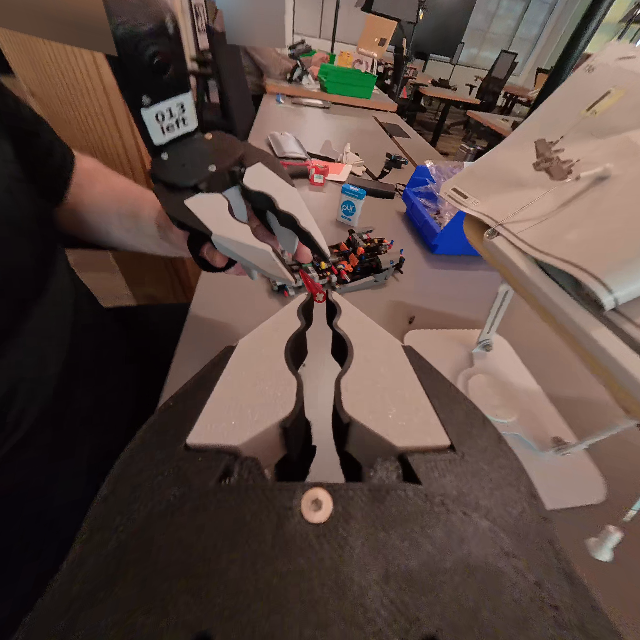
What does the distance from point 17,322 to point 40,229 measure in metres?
0.087

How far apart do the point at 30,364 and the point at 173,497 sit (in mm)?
237

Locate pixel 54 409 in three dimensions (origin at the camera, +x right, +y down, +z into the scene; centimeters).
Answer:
(-21.2, 7.1, 21.4)

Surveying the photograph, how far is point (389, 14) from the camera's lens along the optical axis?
4.288ft

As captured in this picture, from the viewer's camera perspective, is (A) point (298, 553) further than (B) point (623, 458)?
No

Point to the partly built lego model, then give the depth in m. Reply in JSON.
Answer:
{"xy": [363, 258], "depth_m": 0.450}

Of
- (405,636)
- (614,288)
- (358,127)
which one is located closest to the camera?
(405,636)

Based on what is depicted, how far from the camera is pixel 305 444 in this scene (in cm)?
27.7

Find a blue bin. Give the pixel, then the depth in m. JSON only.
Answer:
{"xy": [433, 225], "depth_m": 0.533}

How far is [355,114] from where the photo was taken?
1.407 meters

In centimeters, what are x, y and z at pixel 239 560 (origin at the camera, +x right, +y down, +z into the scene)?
(-1.3, 3.8, 4.3)

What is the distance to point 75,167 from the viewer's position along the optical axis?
1.052ft

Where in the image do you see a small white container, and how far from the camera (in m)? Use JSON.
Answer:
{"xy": [350, 206], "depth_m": 0.566}

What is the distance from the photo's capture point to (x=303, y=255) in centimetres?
23.5

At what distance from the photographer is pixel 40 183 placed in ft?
0.947

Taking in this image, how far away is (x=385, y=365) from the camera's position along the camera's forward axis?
0.282 feet

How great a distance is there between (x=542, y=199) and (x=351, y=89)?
1723mm

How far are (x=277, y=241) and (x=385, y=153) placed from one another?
98.1cm

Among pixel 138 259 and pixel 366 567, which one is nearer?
pixel 366 567

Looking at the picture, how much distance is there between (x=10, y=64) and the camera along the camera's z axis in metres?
0.417
